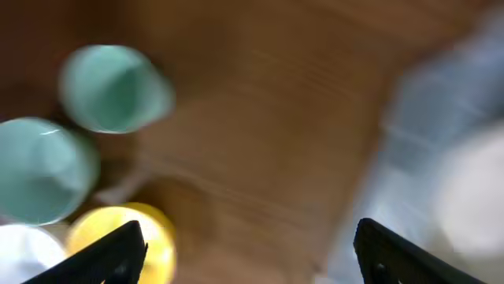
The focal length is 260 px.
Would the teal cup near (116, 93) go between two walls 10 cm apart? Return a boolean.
true
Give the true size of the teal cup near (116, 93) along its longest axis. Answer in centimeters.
around 14 cm
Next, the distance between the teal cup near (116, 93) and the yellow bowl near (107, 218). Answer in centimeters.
around 16 cm
